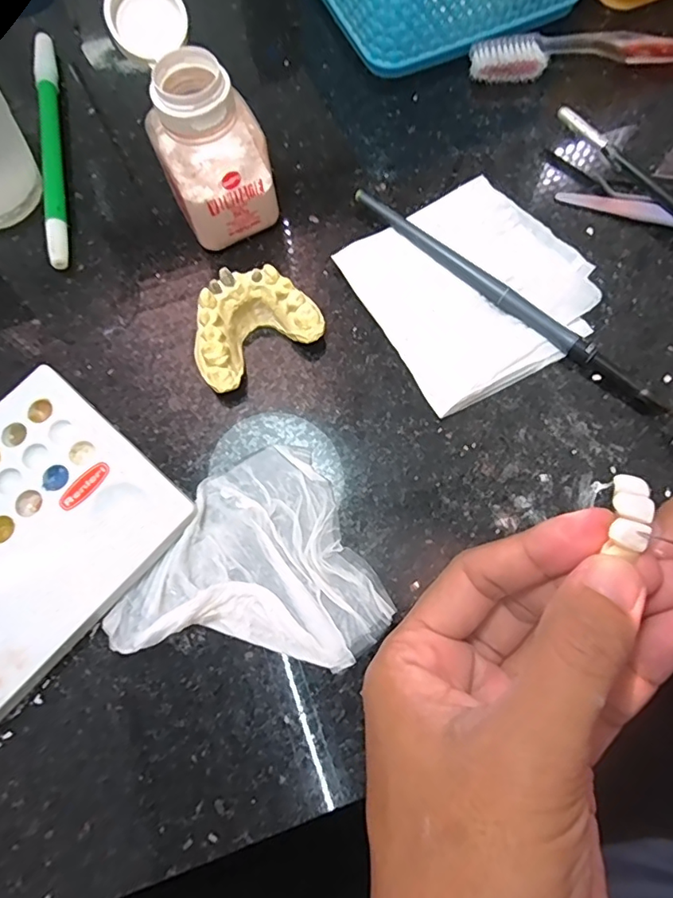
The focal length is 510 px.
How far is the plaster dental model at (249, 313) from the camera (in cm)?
21.7
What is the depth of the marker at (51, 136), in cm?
25.7
